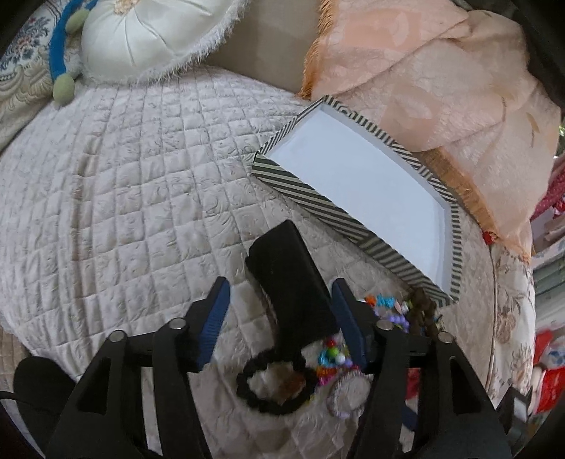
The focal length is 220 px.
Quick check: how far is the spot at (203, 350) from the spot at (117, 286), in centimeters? About 13.7 centimeters, straight-line.
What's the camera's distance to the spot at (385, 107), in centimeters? Roughly 32.2 centimeters.
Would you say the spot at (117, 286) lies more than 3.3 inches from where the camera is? Yep
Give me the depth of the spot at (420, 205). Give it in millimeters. Around 321 millimeters.
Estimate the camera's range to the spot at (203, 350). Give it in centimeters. 6.9 centimeters from the camera.
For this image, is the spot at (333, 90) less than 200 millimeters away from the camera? Nope
